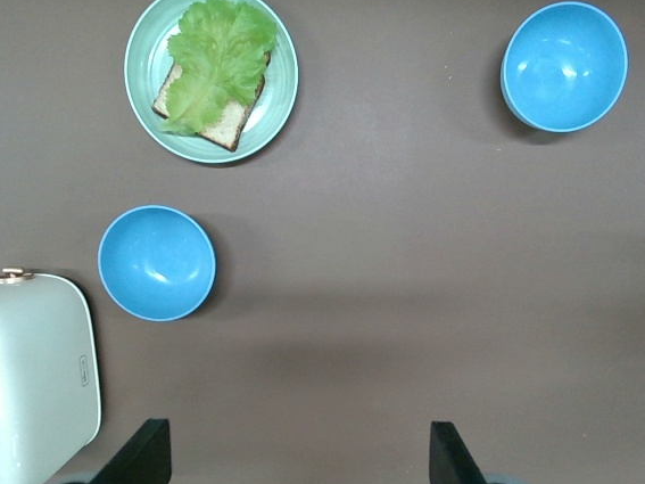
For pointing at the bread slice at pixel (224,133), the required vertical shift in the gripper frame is up.
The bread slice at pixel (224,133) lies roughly 42.5 cm from the fingertips.
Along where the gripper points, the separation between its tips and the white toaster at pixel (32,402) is 27.2 cm.
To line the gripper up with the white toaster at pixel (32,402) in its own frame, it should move 29.3 cm left and 10.2 cm down.
